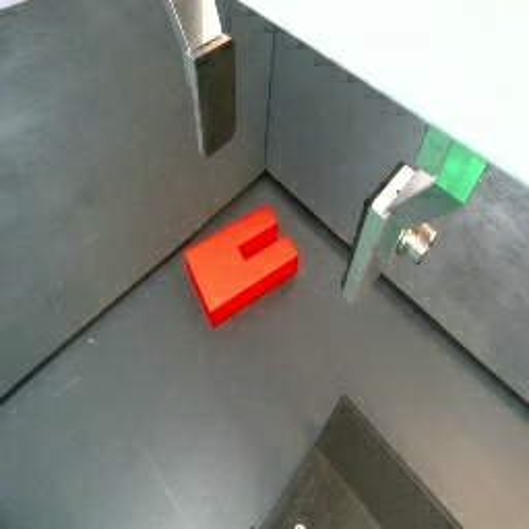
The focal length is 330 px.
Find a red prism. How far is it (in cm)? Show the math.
Pixel: (242, 261)
Opposite edges: (197, 290), (283, 238)
Span in the image = √((283 − 197)² + (290 − 238)²) = 100 px
Actual span ≈ 9.7 cm
Depth = focal length × actual span ÷ span in the image = 330 × 9.7 ÷ 100 = 32.0 cm
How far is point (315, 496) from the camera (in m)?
0.244
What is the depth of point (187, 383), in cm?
29.1
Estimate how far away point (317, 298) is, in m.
0.333
